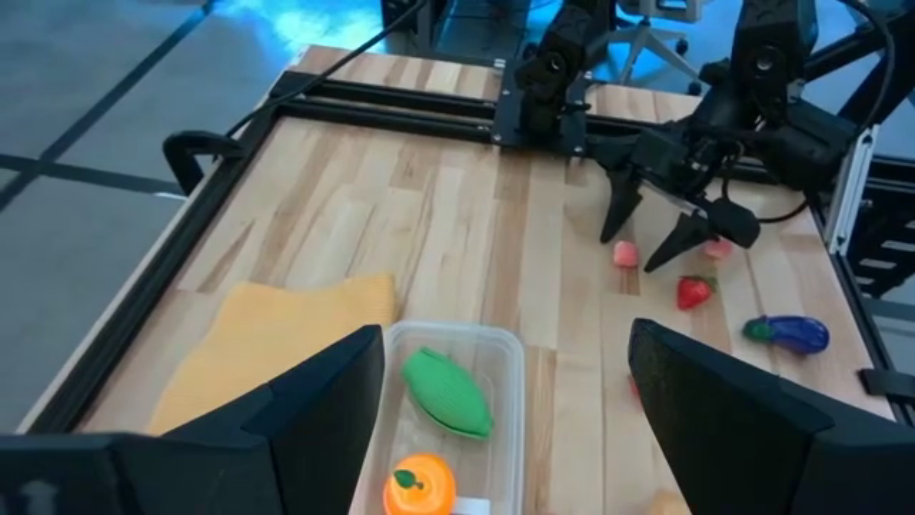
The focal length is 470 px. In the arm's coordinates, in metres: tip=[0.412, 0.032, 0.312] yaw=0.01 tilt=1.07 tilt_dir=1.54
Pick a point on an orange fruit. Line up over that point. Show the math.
Orange fruit: pixel (421, 488)
Spot straight below the gripper: below the picture
Offset right in the picture ≈ -0.024 m
Offset up in the picture ≈ 0.039 m
Picture right, in the arm's axes = (cos(yaw), sin(yaw)) = (cos(0.01), sin(0.01)) = (1.000, 0.010)
Picture up, in the arm's axes = (-sin(yaw), cos(yaw)) = (-0.010, 1.000)
Move = offset right × picture right + offset up × picture up = -0.024 × (1.000, 0.010) + 0.039 × (-0.010, 1.000) = (-0.024, 0.039) m
Target = tip + move = (0.412, 0.032) + (-0.024, 0.039) = (0.388, 0.071) m
Length of the move = √((-0.024)² + 0.039²) = 0.046 m
Lined up before moving (within 0.02 m)? 0.046 ≥ 0.02, so no
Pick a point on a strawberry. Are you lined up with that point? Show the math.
Strawberry: pixel (696, 286)
Spot straight below the gripper: below the picture
Offset right in the picture ≈ 0.250 m
Offset up in the picture ≈ 0.239 m
Picture right, in the arm's axes = (cos(yaw), sin(yaw)) = (cos(0.01), sin(0.01)) = (1.000, 0.010)
Picture up, in the arm's axes = (-sin(yaw), cos(yaw)) = (-0.010, 1.000)
Move = offset right × picture right + offset up × picture up = 0.250 × (1.000, 0.010) + 0.239 × (-0.010, 1.000) = (0.248, 0.241) m
Target = tip + move = (0.412, 0.032) + (0.248, 0.241) = (0.660, 0.273) m
Length of the move = √(0.248² + 0.241²) = 0.346 m
Lined up (within 0.02 m)? 0.346 ≥ 0.02, so no
